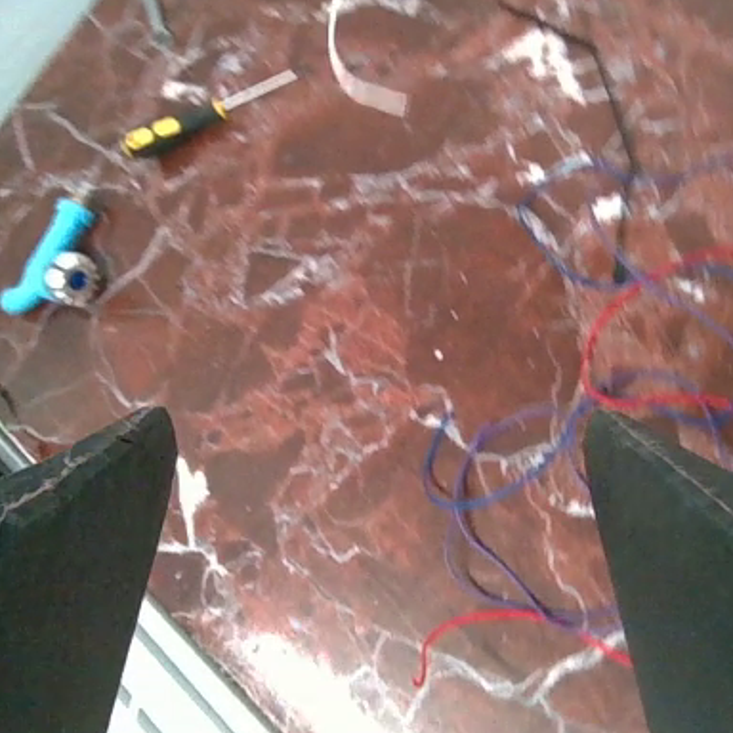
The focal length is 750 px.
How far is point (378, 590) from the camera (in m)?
0.379
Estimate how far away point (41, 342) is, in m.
0.561
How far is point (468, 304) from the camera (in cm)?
42.2
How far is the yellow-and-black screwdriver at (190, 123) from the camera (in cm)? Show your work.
Actual span ≈ 14.0 cm
Edge pixels: (125, 151), (292, 81)
Span in the image = sqrt((292 - 125)^2 + (151 - 81)^2) = 181 px
Depth = focal length * actual span / span in the image = 750 * 14.0 / 181 = 58.0 cm
